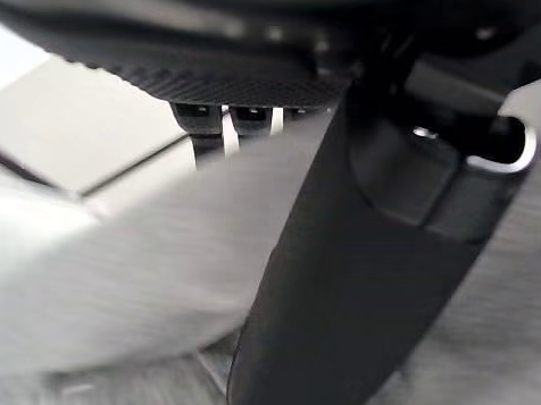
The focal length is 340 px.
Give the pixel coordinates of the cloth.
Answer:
(77, 287)

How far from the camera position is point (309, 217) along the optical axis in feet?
0.211

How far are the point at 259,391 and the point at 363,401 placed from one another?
2.7 cm

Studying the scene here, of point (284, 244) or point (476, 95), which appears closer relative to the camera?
point (476, 95)

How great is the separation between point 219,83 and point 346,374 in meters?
0.071

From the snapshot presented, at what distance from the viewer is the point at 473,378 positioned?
0.109 m

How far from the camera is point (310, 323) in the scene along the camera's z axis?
0.242 ft

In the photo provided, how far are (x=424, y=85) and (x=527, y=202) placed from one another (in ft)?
0.313

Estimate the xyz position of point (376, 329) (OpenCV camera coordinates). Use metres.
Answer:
(0.023, 0.027, 0.071)

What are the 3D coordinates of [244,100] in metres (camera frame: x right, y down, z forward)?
(-0.005, -0.021, 0.074)

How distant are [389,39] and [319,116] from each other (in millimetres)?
58

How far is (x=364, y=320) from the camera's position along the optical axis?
0.231ft

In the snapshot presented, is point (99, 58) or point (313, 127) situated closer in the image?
point (99, 58)

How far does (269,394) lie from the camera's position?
0.089 m

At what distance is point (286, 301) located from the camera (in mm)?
74

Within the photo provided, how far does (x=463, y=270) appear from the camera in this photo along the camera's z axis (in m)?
0.059

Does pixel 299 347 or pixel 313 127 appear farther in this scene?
pixel 313 127

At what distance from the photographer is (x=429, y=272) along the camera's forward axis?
0.060 meters
